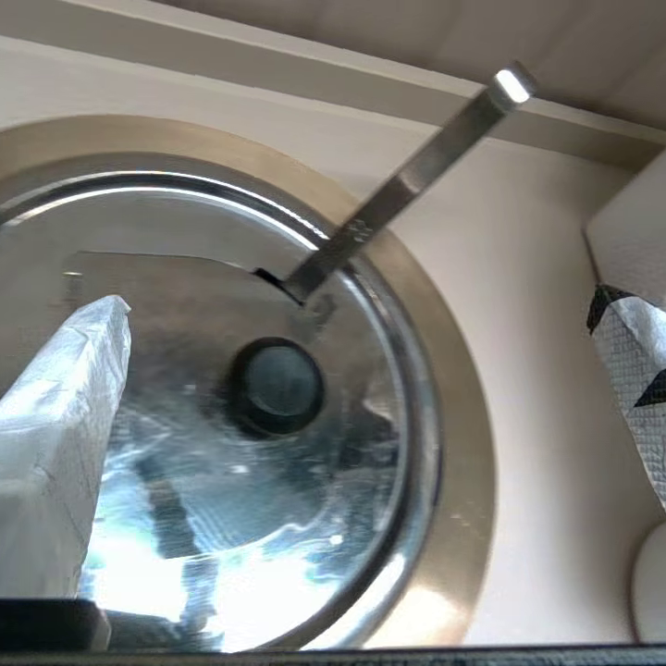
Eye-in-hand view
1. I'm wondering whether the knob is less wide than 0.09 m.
yes
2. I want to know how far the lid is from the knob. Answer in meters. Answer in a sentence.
The segment joining the lid and the knob has a length of 0.068 m.
